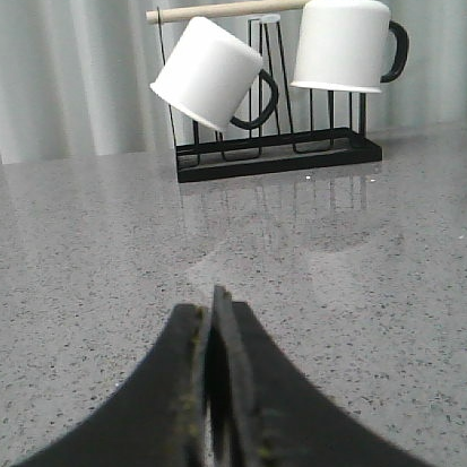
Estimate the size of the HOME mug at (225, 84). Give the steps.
True size ≈ 12.5 cm
Edges: (173, 51), (271, 114)
Size in pixels = √((271 - 173)² + (114 - 51)²) = 117 px
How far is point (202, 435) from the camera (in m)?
0.072
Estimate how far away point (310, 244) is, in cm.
42.2
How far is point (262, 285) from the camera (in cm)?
36.5
